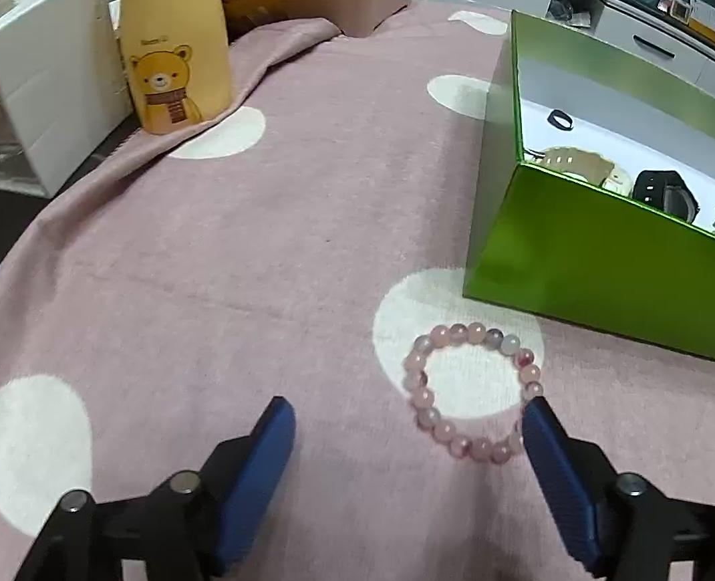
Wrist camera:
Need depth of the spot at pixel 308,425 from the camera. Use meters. Around 0.137 meters.
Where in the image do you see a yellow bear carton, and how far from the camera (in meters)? 169,25, 0.176 meters
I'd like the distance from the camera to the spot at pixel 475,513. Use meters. Around 0.120 meters.
